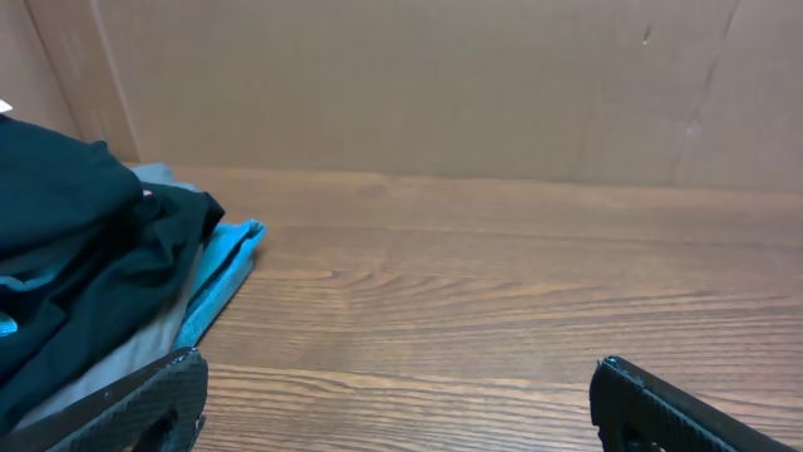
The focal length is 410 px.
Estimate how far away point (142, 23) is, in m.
0.533
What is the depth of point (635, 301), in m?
0.378
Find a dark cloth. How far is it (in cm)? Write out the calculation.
Pixel: (127, 275)
Edges: (62, 275), (128, 336)
Size in pixels = √((128 − 62)² + (336 − 275)²) = 90 px
Real size ≈ 5.3 cm
Depth = focal length × real size / size in pixels = 410 × 5.3 / 90 = 24.1 cm
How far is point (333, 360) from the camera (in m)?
0.311
